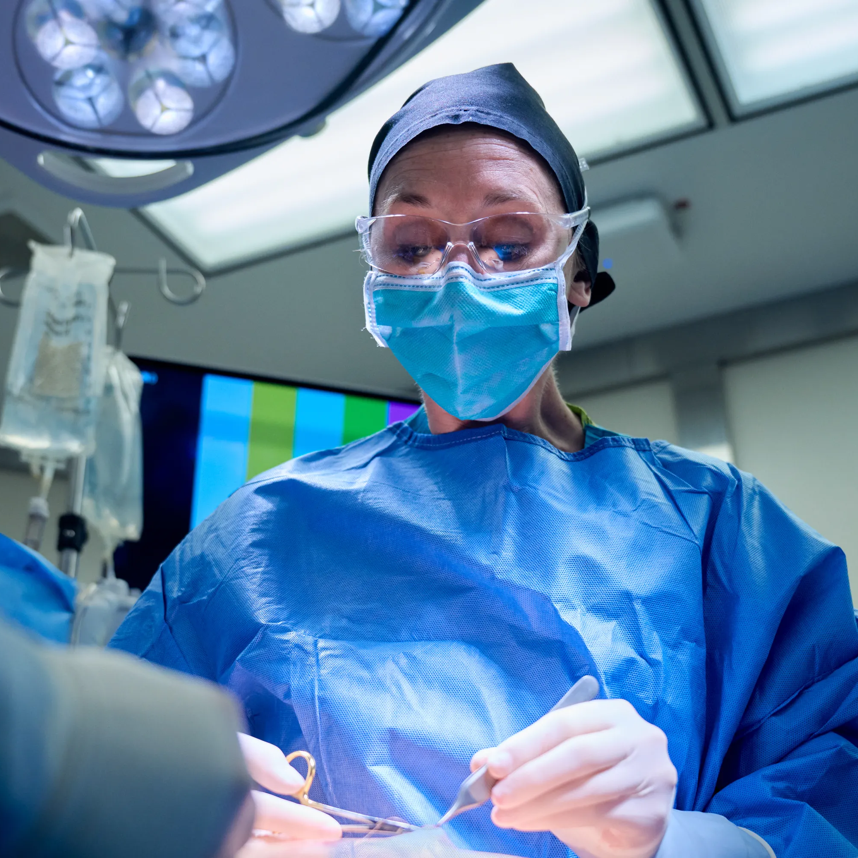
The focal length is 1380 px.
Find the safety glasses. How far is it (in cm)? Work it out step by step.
Pixel: (474, 237)
Edges: (361, 245), (587, 222)
Span in the image = √((587 − 361)² + (245 − 222)²) = 227 px
Real span ≈ 16.6 cm
Depth = focal length × real span ÷ span in the image = 1380 × 16.6 ÷ 227 = 100.9 cm
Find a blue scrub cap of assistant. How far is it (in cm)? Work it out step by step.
Pixel: (503, 115)
Edges: (415, 92), (613, 282)
Span in the image = √((613 − 415)² + (282 − 92)²) = 274 px
Real span ≈ 20.9 cm
Depth = focal length × real span ÷ span in the image = 1380 × 20.9 ÷ 274 = 105.3 cm
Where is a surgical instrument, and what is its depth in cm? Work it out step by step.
Pixel: (483, 776)
Edges: (437, 826), (595, 679)
Span in the image = √((595 − 437)² + (826 − 679)²) = 216 px
Real span ≈ 11.3 cm
Depth = focal length × real span ÷ span in the image = 1380 × 11.3 ÷ 216 = 72.2 cm
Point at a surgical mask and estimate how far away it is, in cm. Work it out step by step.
Pixel: (473, 330)
Edges: (370, 332), (573, 322)
Span in the image = √((573 − 370)² + (332 − 322)²) = 203 px
Real span ≈ 14.6 cm
Depth = focal length × real span ÷ span in the image = 1380 × 14.6 ÷ 203 = 99.3 cm
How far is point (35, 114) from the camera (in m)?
0.82
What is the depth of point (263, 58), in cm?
80.3
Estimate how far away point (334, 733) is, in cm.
84.9
